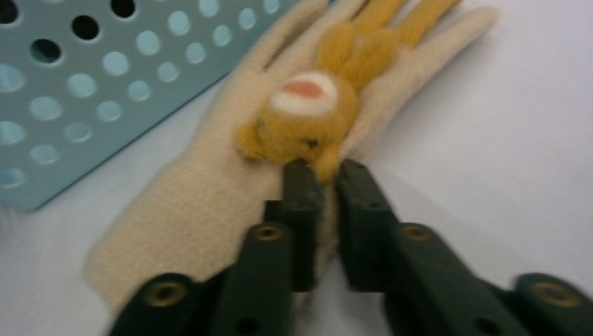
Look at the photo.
**Depth of the orange plush animal at pixel (295,133) from the viewer?**
Approx. 8.7 cm.

**Distance of the spot at (35,284) from the lens?**
Approx. 11.9 cm.

**What's the spatial distance between the orange plush animal at pixel (295,133) and the spot at (502,104)?**
Approx. 9.3 cm.

**From where this photo was taken, how far away is the spot at (162,256)?**
Approx. 8.0 cm.

**Depth reading at the spot at (311,90)?**
Approx. 9.0 cm.

**Estimate how far from the lens the spot at (337,165) is.**
Approx. 9.1 cm.

**camera to the spot at (266,198) distance pls**
Approx. 8.9 cm.

**If I'm looking through this camera, how far away is the spot at (502,104)?**
Approx. 12.3 cm.

